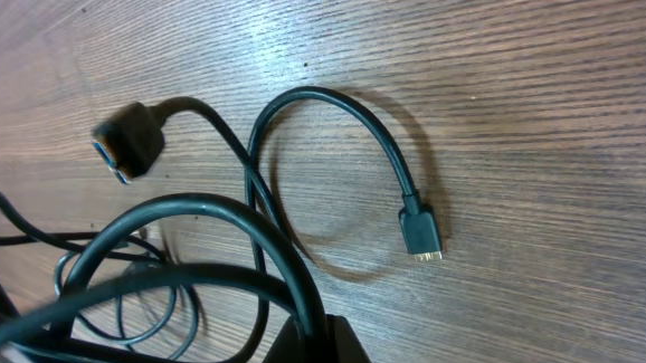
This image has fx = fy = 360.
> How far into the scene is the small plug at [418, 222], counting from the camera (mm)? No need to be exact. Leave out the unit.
157
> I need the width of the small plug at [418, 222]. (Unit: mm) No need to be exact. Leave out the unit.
15
